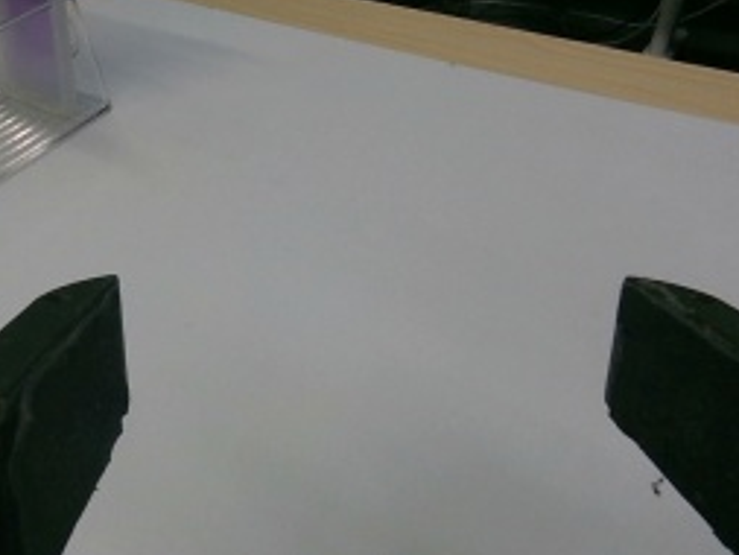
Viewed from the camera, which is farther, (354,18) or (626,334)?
(354,18)

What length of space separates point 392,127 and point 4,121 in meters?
0.237

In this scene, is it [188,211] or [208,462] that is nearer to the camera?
[208,462]

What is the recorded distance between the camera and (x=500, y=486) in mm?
206

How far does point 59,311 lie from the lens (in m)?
0.082

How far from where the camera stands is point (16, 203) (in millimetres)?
314

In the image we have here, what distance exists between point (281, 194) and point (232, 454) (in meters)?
0.139

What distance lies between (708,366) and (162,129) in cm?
33.1

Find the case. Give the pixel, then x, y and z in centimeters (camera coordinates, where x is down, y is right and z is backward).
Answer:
(16, 1), at (-15.2, -19.5, -33.0)

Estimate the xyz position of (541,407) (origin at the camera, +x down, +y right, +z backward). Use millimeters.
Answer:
(45, 58, -225)

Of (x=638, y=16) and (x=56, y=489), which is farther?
(x=638, y=16)

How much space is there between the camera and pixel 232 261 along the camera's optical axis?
0.279 metres

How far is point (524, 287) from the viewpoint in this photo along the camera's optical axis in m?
0.263

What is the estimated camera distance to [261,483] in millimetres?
207

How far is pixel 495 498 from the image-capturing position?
20.3 centimetres

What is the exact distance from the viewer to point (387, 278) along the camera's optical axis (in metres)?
0.269

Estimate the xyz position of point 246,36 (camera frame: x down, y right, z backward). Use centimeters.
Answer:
(-16.7, -8.5, -43.0)

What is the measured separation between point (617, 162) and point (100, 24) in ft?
1.225
